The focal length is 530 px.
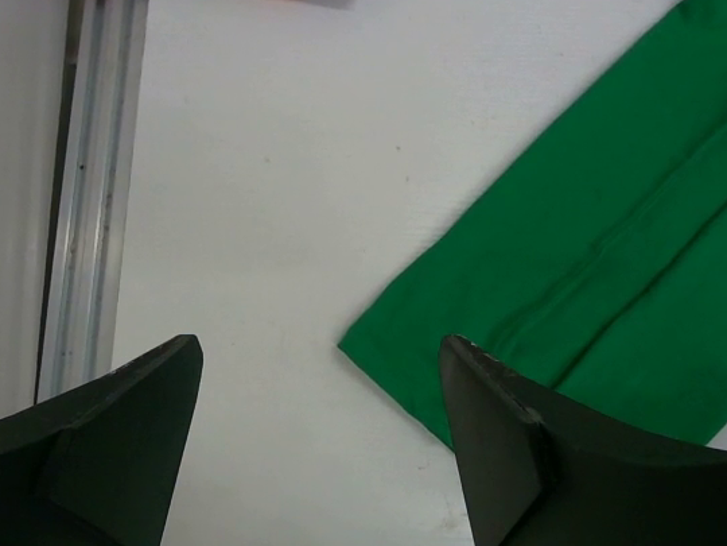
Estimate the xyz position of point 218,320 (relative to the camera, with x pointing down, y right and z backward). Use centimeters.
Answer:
(3.4, -10.4, -37.0)

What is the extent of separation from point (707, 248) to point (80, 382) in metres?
0.463

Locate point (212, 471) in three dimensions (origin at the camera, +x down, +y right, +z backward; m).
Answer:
(0.139, -0.106, -0.357)

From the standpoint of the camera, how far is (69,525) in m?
0.076

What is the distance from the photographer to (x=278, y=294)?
0.375 m

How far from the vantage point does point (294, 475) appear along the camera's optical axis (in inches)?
14.19

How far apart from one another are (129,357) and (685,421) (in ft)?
1.289

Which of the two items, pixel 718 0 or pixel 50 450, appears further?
pixel 718 0

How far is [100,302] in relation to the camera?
1.229 ft

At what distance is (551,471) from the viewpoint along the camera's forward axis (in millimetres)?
73

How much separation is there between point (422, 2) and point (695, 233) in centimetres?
26.6

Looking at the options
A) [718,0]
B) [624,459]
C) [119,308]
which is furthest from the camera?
[718,0]

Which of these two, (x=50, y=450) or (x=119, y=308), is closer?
(x=50, y=450)

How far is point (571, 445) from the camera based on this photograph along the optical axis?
7.1 cm

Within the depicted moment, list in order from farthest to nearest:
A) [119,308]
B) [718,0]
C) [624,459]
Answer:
[718,0]
[119,308]
[624,459]

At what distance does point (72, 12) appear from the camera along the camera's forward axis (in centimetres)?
41.1

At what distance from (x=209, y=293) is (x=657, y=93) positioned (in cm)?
36.3

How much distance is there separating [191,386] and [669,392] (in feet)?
1.156

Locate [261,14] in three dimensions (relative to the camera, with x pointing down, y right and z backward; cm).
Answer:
(-19.8, -7.8, -40.1)

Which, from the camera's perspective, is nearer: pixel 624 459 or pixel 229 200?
pixel 624 459

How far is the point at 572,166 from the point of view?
1.291 ft

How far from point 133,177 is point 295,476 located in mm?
246

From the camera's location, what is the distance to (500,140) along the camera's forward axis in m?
0.399
